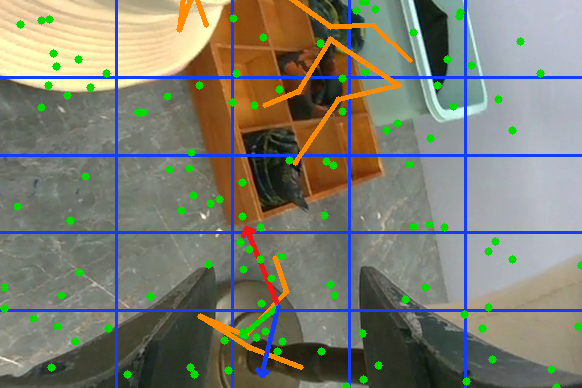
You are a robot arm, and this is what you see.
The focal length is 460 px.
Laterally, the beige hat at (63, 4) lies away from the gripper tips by 121 mm to the left.
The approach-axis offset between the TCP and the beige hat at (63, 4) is 166 mm.
